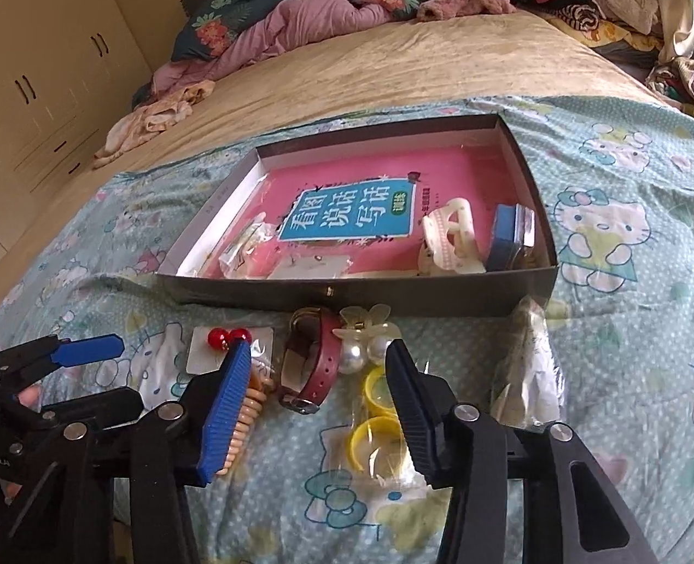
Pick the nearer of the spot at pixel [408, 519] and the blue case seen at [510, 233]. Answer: The spot at pixel [408, 519] is nearer.
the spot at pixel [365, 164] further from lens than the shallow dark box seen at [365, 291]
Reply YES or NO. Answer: YES
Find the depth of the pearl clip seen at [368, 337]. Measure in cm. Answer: The pearl clip seen at [368, 337] sits about 19.5 centimetres away.
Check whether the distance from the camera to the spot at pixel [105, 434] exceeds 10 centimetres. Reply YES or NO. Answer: NO
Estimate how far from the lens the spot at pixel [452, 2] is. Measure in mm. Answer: Roughly 984 millimetres from the viewpoint.
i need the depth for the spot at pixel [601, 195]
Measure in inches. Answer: The depth is 9.0 inches.
